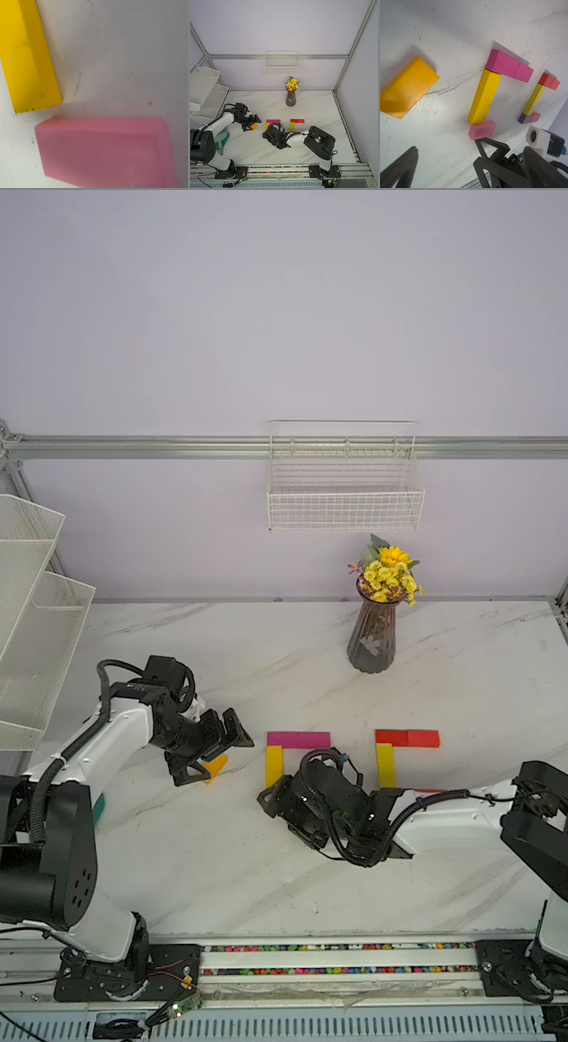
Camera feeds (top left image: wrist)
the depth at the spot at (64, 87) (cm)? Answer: Close to 10.3 cm.
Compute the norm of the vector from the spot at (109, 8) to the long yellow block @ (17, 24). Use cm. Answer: Best guess: 4.7 cm.
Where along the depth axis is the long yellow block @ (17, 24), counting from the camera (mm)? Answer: I'd say 90 mm.
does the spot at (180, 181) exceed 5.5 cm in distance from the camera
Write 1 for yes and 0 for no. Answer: 1
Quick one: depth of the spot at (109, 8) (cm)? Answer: 8.3 cm from the camera.
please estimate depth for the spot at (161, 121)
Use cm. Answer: About 8.4 cm.
